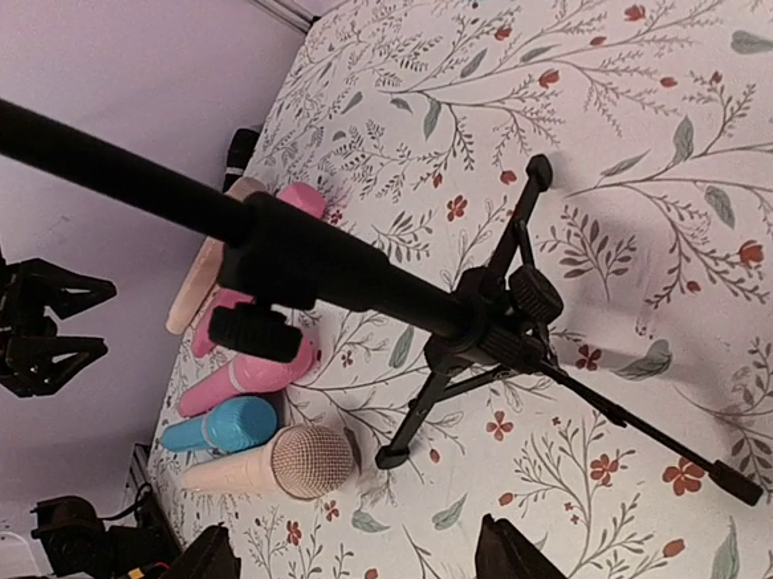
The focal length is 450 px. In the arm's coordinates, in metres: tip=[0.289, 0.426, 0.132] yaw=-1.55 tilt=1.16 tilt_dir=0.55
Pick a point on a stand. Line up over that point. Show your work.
Stand: pixel (288, 259)
Where the gripper would land: (574, 517)
Gap right in the image ≈ 0.009 m (as if seen from straight overhead; perspective puts the point's pixel left of the landing spot)
Gap up in the image ≈ 0.061 m
Image right, in the arm's axes = (cos(yaw), sin(yaw)) = (cos(-1.55), sin(-1.55)) = (0.021, -1.000)
Image up, in the arm's axes = (-sin(yaw), cos(yaw)) = (1.000, 0.021)
Move = gap right * image right + gap up * image up = 0.009 * (0.021, -1.000) + 0.061 * (1.000, 0.021) = (0.061, -0.008) m
New position = tip + move = (0.289, 0.426) + (0.061, -0.008) = (0.350, 0.418) m
Length of the move = sqrt(0.061^2 + (-0.008)^2) = 0.062 m
Lined up to begin with (within 0.02 m)? 0.062 >= 0.02, so no
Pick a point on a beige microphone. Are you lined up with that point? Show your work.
Beige microphone: pixel (305, 463)
Where the gripper would land: (574, 517)
Gap right in the image ≈ -0.134 m
Gap up in the image ≈ 0.043 m
Image right, in the arm's axes = (cos(yaw), sin(yaw)) = (cos(-1.55), sin(-1.55)) = (0.021, -1.000)
Image up, in the arm's axes = (-sin(yaw), cos(yaw)) = (1.000, 0.021)
Move = gap right * image right + gap up * image up = -0.134 * (0.021, -1.000) + 0.043 * (1.000, 0.021) = (0.040, 0.135) m
New position = tip + move = (0.289, 0.426) + (0.040, 0.135) = (0.329, 0.561) m
Length of the move = sqrt(0.040^2 + 0.135^2) = 0.141 m
Lined up (within 0.02 m)? 0.141 >= 0.02, so no
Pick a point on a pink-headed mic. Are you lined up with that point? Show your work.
Pink-headed mic: pixel (249, 374)
Where the gripper would land: (574, 517)
Gap right in the image ≈ -0.210 m
Gap up in the image ≈ 0.118 m
Image right, in the arm's axes = (cos(yaw), sin(yaw)) = (cos(-1.55), sin(-1.55)) = (0.021, -1.000)
Image up, in the arm's axes = (-sin(yaw), cos(yaw)) = (1.000, 0.021)
Move = gap right * image right + gap up * image up = -0.210 * (0.021, -1.000) + 0.118 * (1.000, 0.021) = (0.114, 0.212) m
New position = tip + move = (0.289, 0.426) + (0.114, 0.212) = (0.403, 0.638) m
Length of the move = sqrt(0.114^2 + 0.212^2) = 0.241 m
Lined up (within 0.02 m)? 0.241 >= 0.02, so no
